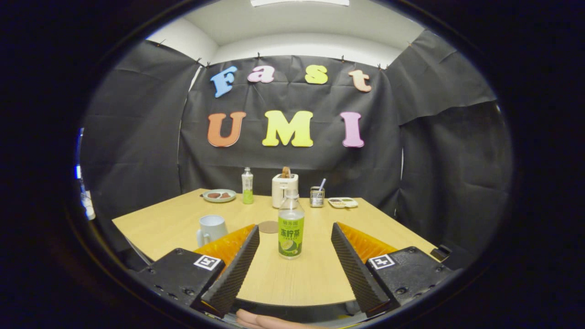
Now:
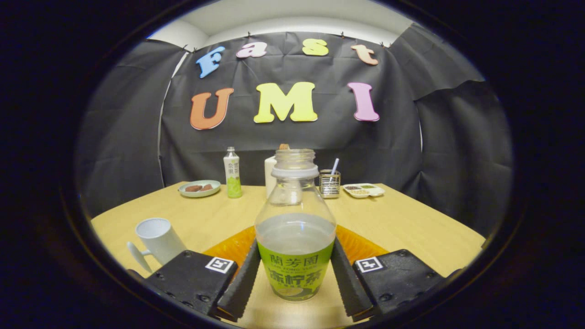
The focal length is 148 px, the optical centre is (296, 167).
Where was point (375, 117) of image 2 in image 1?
[361, 143]
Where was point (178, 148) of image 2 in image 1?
[196, 160]
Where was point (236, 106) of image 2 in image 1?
[248, 129]
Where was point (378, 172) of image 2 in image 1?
[360, 189]
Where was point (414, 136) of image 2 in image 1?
[395, 158]
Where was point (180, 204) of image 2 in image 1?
[204, 207]
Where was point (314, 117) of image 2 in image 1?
[310, 143]
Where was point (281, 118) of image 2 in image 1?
[284, 143]
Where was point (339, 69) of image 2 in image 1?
[335, 98]
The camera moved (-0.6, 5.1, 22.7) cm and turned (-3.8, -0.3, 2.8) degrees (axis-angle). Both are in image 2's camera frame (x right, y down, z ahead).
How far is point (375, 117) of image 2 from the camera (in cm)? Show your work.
Match in image 1: (361, 143)
Lens distortion: too large to triangulate
Depth by eye ≈ 73.0 cm
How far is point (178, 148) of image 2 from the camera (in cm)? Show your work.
Match in image 1: (196, 160)
Lens distortion: too large to triangulate
Depth by eye ≈ 71.8 cm
